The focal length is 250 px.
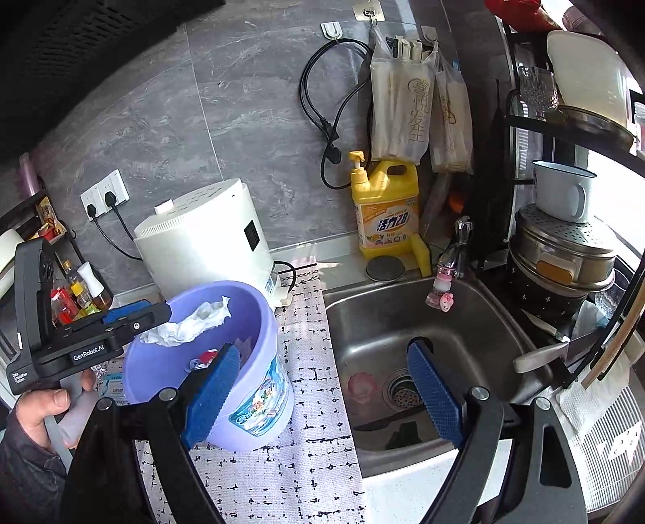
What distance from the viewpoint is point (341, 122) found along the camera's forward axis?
17.24 inches

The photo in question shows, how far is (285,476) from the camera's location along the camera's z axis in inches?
9.01

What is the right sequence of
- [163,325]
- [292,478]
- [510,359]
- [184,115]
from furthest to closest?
[184,115] > [510,359] > [292,478] > [163,325]

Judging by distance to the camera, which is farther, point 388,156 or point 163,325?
point 388,156

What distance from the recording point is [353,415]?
0.43 m

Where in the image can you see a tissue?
[589, 399]

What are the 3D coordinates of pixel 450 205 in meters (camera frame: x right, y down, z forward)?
(0.299, -0.167, 0.508)

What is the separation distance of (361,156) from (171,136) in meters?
0.41

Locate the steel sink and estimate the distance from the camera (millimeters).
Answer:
(476, 323), 427 millimeters

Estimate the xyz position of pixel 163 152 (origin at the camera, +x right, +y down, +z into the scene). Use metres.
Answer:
(-0.355, -0.276, 0.418)

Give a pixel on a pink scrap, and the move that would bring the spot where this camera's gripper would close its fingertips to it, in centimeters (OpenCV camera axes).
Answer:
(363, 387), offset (8.4, 19.5, 34.6)

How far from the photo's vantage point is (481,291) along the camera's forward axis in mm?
416

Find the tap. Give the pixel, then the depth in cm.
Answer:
(456,250), 36.8 cm

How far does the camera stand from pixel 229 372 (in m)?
0.10

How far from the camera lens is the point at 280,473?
0.23 m

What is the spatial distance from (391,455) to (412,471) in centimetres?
3.5

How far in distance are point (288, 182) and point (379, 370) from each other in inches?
17.79

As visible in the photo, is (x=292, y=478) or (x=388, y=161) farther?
(x=388, y=161)

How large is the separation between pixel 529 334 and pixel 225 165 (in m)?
0.67

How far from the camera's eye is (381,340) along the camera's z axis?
21.37 inches

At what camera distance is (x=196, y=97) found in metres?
0.37
